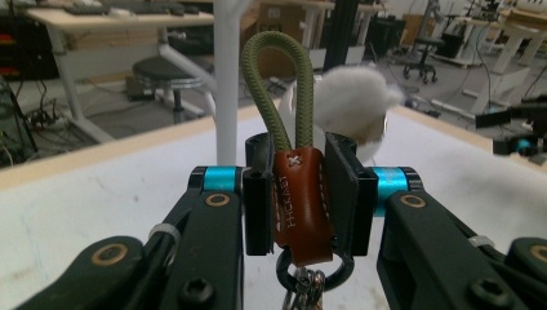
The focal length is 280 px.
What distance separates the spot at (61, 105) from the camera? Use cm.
172.2
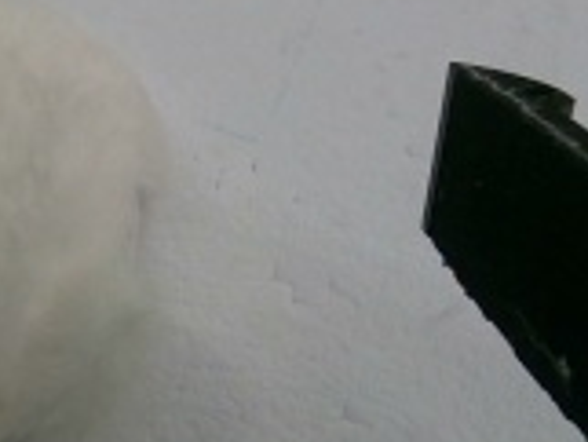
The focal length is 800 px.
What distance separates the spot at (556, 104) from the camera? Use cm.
10.3
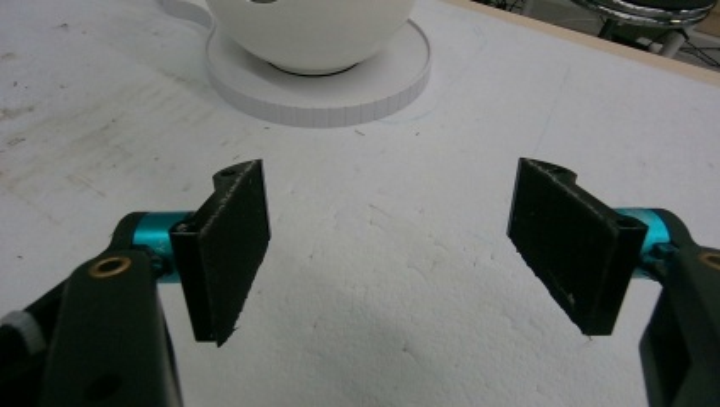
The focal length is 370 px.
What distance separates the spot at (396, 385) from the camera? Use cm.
13.8
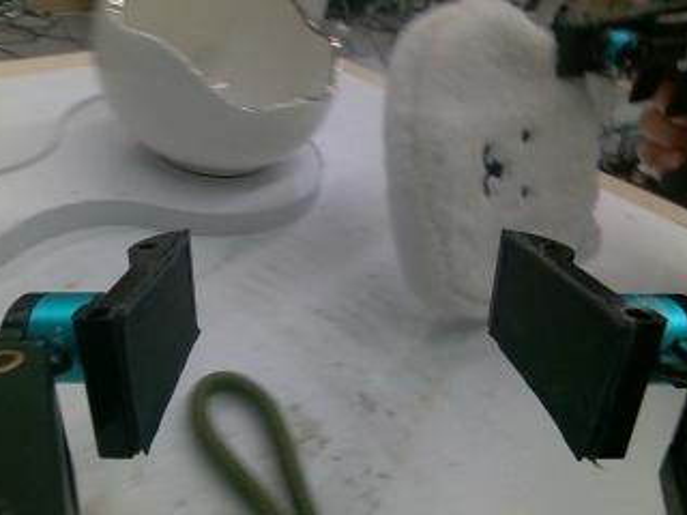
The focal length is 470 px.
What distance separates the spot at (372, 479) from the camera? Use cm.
17.0
